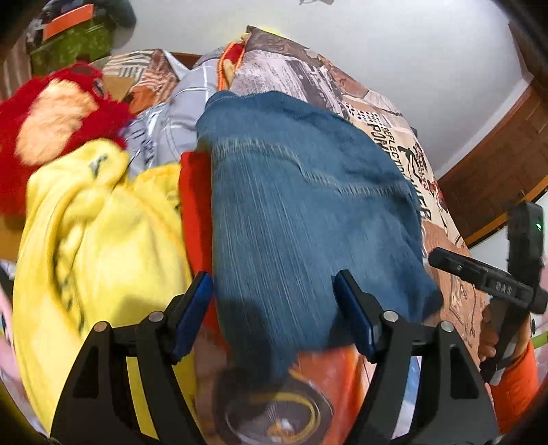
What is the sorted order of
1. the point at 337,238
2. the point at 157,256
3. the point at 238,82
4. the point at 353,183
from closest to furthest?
the point at 337,238 → the point at 157,256 → the point at 353,183 → the point at 238,82

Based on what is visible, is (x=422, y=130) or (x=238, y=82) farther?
(x=422, y=130)

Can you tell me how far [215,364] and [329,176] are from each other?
0.187 meters

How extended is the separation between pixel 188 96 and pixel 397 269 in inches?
14.41

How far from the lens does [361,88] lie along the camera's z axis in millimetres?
507

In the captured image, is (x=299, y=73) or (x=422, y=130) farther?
(x=422, y=130)

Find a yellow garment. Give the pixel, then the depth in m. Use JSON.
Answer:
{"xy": [95, 240], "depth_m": 0.118}

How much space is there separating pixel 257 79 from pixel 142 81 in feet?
1.464

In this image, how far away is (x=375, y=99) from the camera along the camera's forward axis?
20.41 inches

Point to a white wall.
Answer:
(394, 45)

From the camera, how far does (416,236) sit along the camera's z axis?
0.569ft

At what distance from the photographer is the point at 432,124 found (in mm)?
1279

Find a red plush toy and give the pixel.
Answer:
[51, 120]

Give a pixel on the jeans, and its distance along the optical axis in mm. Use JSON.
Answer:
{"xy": [308, 219], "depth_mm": 123}

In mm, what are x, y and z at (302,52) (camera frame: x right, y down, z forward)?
(67, -408, 388)

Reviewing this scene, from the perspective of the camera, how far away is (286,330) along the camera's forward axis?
0.090m

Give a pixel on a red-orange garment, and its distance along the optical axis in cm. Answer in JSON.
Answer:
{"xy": [193, 205], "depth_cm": 19.2}

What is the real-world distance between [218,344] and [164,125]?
30.5cm

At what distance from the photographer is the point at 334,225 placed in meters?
0.134

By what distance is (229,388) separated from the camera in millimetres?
135

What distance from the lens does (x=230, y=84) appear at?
0.301 m

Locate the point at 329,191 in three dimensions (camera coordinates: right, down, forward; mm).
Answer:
(41, -22, 154)
